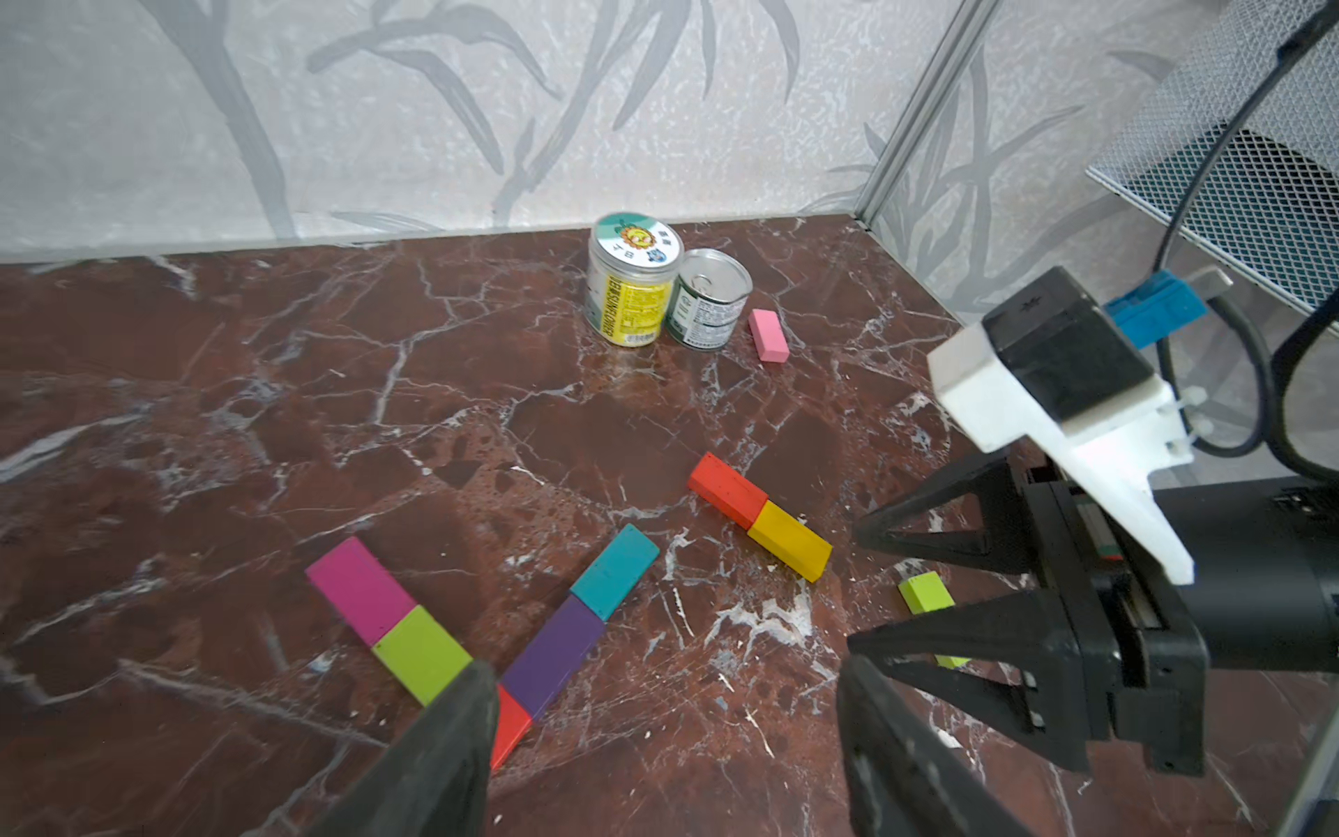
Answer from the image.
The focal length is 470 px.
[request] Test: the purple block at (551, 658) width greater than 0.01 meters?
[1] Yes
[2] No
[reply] [1]
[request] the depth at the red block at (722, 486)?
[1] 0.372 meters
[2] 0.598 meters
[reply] [1]
